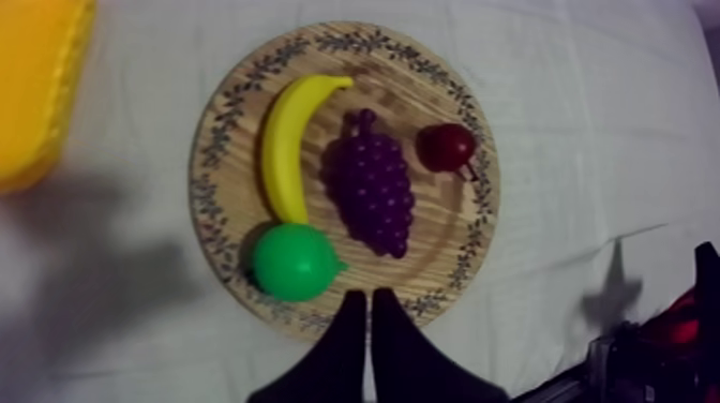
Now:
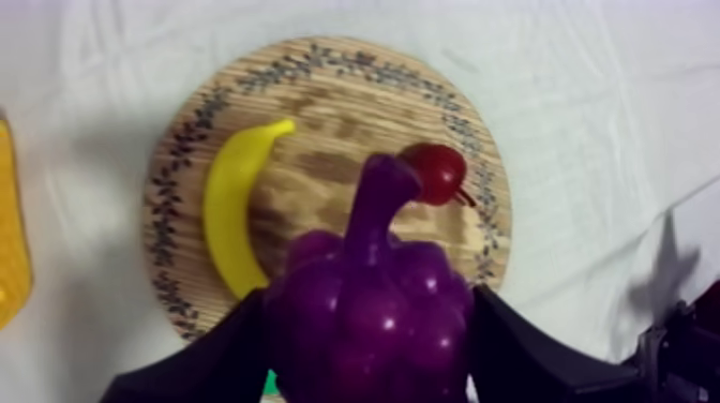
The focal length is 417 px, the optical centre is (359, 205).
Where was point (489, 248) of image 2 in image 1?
[479, 221]
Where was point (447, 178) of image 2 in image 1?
[462, 148]
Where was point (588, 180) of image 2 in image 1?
[557, 193]
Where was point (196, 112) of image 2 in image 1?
[277, 50]
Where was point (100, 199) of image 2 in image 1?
[165, 98]
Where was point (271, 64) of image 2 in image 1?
[344, 35]
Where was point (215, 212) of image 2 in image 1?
[283, 124]
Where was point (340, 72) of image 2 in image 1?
[392, 56]
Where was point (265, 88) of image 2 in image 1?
[335, 50]
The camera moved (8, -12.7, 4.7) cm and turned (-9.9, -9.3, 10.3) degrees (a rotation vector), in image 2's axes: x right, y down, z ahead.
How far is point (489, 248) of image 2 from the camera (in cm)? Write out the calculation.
Same point in image 1: (479, 221)
Lens distortion: small
With the camera's turn undone = (479, 221) rotated by (9.9, 9.3, -10.3) degrees = (553, 118)
Shift in y = 118 - 248 = -130 px
Pixels from centre = 118 - 205 = -87 px
Depth = (focal length · move down - pixels from centre · move ahead) / shift = (417 · (-12.7) - (-87) · 4.7) / (-130) = (-5295.9 - (-408.9)) / (-130) = -4887 / (-130) = 37.6 cm
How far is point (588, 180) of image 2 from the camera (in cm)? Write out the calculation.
Same point in image 1: (557, 193)
Lens distortion: too large to triangulate
Depth by eye ≈ 40.3 cm
